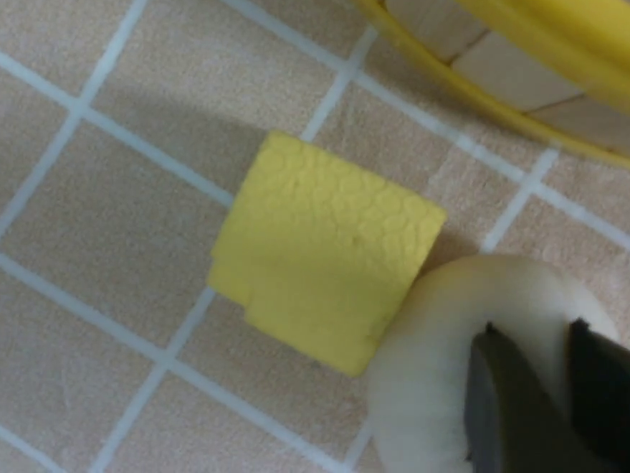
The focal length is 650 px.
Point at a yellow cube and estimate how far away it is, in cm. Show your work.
Position in the image: (327, 237)
Opposite edges: (231, 208), (404, 296)
Apparent size = sqrt((404 - 231)^2 + (296 - 208)^2) = 194 px
Physical size ≈ 3.7 cm
Distance from the camera = focal length * physical size / apparent size = 650 * 3.7 / 194 = 12.4 cm
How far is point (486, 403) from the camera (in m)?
0.10
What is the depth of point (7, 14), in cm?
17.4
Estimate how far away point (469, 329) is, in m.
0.12
